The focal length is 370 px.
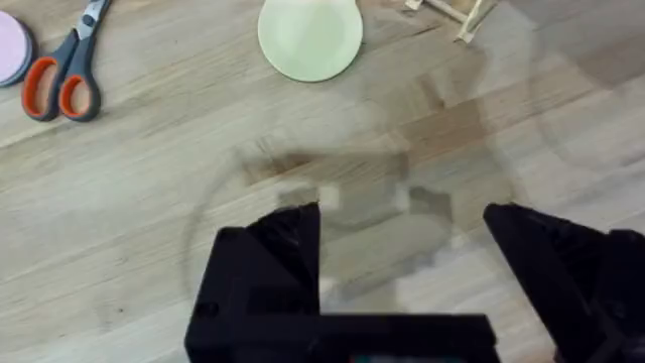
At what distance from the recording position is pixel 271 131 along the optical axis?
1.335ft

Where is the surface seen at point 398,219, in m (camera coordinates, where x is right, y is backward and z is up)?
(0.088, -0.408, -0.038)

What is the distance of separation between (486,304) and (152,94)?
0.44 meters

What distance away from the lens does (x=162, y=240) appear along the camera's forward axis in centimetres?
40.1

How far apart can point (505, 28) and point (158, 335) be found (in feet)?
1.69

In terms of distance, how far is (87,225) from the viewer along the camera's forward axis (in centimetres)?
39.9

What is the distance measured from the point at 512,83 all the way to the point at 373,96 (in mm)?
159

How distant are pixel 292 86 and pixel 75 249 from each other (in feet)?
0.97

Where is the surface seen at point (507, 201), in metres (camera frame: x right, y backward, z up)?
(0.211, -0.412, -0.018)

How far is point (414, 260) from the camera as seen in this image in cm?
40.8

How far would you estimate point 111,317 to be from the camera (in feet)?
1.31

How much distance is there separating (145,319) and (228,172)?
182mm

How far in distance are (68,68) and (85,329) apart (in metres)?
0.28

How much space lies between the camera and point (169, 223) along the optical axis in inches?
15.83

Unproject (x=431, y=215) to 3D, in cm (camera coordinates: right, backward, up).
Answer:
(12.5, -40.9, -3.4)

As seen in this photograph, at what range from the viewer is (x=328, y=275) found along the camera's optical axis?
1.329ft

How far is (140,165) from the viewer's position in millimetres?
402

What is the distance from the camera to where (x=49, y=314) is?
39.6cm
